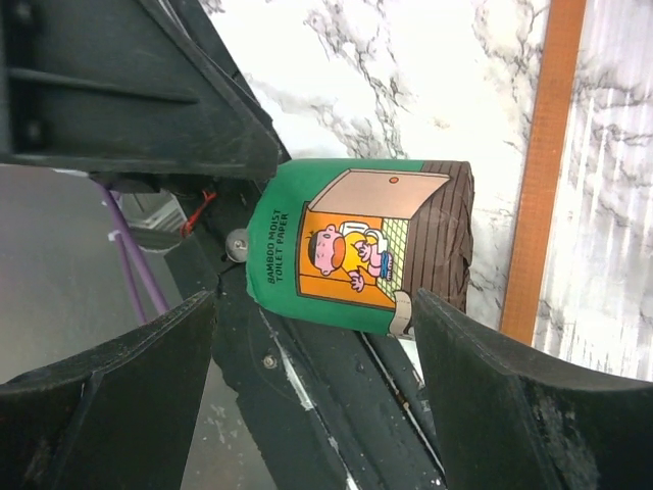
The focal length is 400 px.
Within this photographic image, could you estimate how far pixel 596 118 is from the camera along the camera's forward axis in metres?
0.27

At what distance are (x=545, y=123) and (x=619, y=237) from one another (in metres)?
0.09

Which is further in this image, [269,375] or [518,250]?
[269,375]

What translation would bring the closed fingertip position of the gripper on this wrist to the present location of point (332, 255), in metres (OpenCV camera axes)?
(0.008, -0.015, 0.060)

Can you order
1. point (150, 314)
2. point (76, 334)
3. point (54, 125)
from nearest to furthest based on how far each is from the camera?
point (54, 125), point (150, 314), point (76, 334)

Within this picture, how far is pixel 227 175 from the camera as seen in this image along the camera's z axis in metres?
0.14

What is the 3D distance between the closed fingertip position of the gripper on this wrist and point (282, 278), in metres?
0.08

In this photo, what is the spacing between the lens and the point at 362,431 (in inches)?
12.10

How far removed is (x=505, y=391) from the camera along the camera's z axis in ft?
0.23

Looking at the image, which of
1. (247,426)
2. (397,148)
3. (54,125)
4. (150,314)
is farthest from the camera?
(150,314)

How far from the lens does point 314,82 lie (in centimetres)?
33.9

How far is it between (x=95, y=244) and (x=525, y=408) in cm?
43.1

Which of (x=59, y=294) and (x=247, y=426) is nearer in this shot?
(x=247, y=426)

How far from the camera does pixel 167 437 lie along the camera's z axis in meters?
0.10

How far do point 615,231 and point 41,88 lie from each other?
0.31 m

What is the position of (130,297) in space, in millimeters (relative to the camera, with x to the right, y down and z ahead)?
(-191, 48, 382)

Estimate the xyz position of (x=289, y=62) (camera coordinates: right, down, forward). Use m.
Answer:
(-0.035, -0.161, 0.348)

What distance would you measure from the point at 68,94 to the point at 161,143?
28mm

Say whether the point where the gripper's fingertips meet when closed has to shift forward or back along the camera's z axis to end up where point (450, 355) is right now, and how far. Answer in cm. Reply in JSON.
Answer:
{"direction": "back", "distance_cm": 4.8}

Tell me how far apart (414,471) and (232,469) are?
0.15m

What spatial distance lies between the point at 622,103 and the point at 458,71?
0.11m

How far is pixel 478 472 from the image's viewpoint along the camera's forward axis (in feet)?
0.27

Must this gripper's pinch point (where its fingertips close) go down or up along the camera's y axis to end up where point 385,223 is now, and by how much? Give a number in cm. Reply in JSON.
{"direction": "up", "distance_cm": 3.2}

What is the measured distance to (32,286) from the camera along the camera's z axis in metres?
0.42

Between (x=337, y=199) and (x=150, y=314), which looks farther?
(x=150, y=314)

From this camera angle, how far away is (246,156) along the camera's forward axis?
0.14m

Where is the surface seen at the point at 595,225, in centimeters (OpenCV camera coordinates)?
(17.9, -1.5, 26.6)
